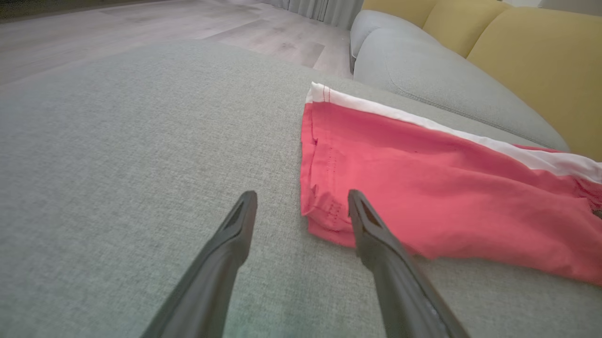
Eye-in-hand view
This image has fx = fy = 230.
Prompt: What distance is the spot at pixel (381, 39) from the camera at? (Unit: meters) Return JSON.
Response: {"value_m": 1.057}

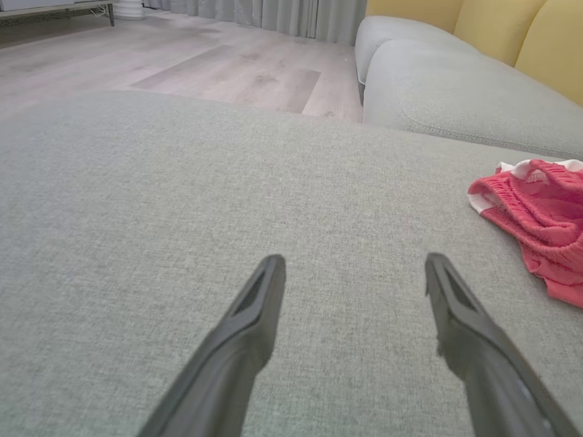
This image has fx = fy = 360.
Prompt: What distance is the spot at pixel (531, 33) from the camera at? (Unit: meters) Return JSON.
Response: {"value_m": 1.325}

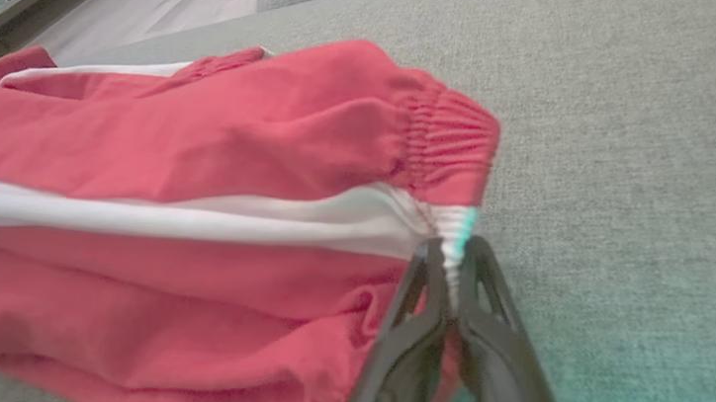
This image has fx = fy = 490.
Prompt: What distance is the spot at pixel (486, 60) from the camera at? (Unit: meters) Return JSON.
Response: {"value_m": 0.195}

